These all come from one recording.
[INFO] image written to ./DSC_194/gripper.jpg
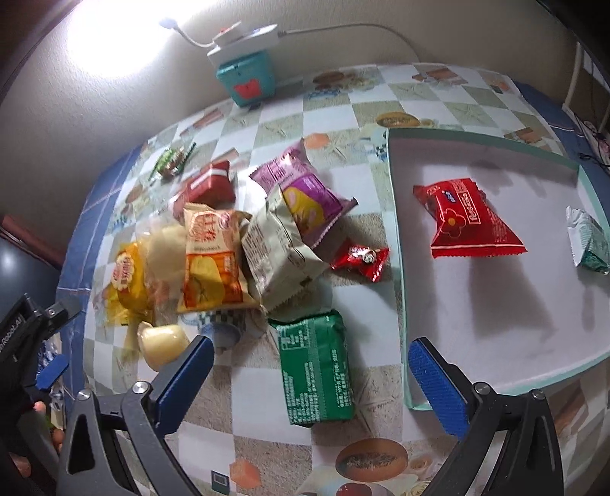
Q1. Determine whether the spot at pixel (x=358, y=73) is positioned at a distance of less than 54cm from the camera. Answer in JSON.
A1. {"result": true}

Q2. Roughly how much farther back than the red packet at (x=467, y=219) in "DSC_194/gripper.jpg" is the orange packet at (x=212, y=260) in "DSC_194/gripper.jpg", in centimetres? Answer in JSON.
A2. {"result_cm": 4.8}

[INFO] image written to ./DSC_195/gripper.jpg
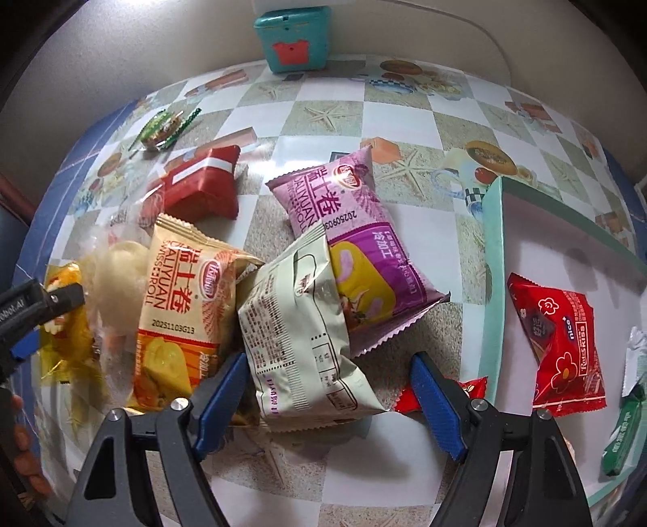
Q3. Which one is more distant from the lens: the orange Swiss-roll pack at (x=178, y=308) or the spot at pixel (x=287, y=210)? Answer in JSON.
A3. {"result": "spot at pixel (x=287, y=210)"}

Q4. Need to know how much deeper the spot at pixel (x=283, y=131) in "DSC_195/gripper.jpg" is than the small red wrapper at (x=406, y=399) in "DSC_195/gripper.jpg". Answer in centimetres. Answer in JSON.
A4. {"result_cm": 6.5}

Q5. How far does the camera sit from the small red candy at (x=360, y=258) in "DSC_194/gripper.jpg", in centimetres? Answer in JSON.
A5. {"result_cm": 16.4}

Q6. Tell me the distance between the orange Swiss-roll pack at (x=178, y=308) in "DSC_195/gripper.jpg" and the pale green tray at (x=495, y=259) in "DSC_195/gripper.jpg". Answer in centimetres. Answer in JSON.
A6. {"result_cm": 15.8}

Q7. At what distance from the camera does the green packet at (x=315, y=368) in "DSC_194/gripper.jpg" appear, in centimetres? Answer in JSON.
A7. {"result_cm": 13.7}

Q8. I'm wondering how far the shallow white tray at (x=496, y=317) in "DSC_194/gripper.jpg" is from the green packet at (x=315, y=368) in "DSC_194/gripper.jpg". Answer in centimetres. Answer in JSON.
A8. {"result_cm": 14.1}

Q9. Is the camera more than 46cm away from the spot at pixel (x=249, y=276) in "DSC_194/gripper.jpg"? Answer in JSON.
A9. {"result": false}

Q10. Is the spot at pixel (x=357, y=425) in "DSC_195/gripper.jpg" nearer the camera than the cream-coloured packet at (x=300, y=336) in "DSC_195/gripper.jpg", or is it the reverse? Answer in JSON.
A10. {"result": "cream-coloured packet at (x=300, y=336) in \"DSC_195/gripper.jpg\""}

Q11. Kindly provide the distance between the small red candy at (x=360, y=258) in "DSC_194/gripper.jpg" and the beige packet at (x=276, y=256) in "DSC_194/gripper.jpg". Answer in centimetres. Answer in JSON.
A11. {"result_cm": 5.9}

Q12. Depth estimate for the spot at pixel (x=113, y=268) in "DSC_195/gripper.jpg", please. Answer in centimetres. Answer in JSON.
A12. {"result_cm": 10.0}

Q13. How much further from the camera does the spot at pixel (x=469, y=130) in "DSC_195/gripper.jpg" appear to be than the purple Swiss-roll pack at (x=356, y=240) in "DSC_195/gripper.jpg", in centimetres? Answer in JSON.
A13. {"result_cm": 6.9}

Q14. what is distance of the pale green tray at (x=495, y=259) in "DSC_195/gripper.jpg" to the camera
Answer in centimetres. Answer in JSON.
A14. {"result_cm": 11.0}

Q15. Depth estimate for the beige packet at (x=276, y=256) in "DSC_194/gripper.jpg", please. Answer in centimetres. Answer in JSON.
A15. {"result_cm": 15.9}

